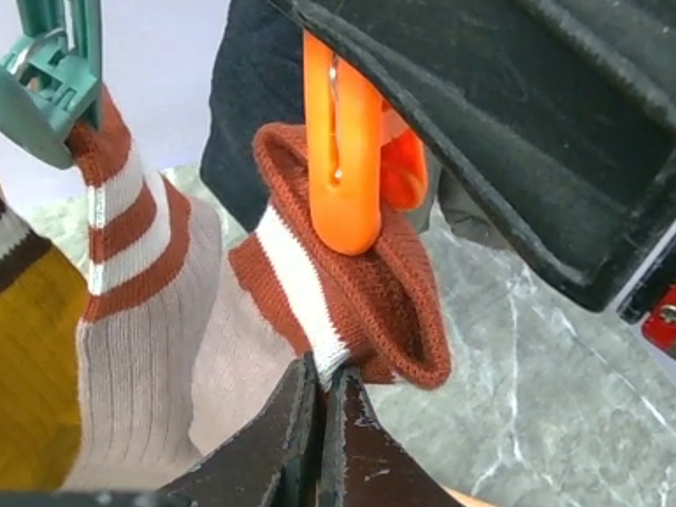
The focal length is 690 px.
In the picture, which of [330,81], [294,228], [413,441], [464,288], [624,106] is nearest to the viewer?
[624,106]

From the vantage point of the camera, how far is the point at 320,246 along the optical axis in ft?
0.47

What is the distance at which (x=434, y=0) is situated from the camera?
93 mm

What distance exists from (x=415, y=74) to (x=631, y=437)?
1.878 feet

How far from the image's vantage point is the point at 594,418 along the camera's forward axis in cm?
58.6

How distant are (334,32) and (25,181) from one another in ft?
1.83

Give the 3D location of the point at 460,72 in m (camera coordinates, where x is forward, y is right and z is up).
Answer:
(0.094, 0.017, 0.024)

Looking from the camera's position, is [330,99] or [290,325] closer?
[330,99]

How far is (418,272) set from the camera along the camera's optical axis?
0.457 ft

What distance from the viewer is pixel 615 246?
0.08m

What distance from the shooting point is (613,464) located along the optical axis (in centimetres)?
56.4

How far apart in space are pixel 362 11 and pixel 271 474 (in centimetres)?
6.6

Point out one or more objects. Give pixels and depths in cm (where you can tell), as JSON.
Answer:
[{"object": "teal clip", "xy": [46, 48]}, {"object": "held grey-beige sock", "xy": [345, 295], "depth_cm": 14.1}]

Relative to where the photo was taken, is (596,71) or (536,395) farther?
(536,395)

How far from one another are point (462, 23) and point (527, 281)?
0.59 meters

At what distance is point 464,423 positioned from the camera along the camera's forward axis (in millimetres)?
563

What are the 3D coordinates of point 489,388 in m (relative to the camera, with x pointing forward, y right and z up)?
(0.586, 0.131, -0.117)

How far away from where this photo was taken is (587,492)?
546mm
